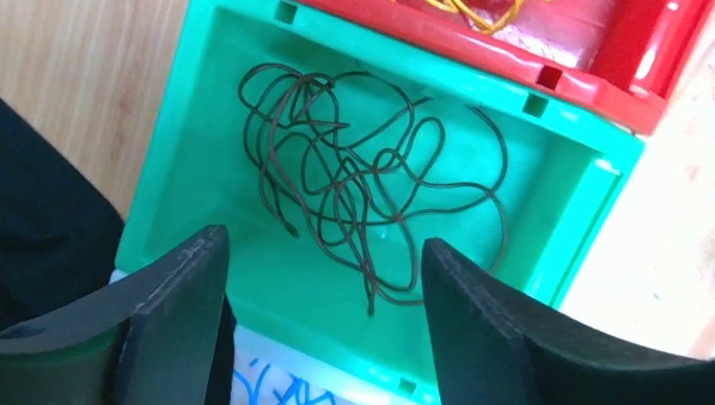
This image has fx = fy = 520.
Q: distance between the spot at 423,77 and the spot at 552,287, in centimeters? Roughly is fine.
Answer:
Approx. 11 cm
Q: distance between the spot at 483,90 and the spot at 478,284, in centimeters? Roughly is fine.
Answer:
Approx. 9 cm
Q: distance between the spot at 335,368 and the spot at 279,381, in centimeters? Roughly is fine.
Answer:
Approx. 10 cm
Who's closer to the camera, the spot at 335,368 or the spot at 423,77?
Answer:
The spot at 423,77
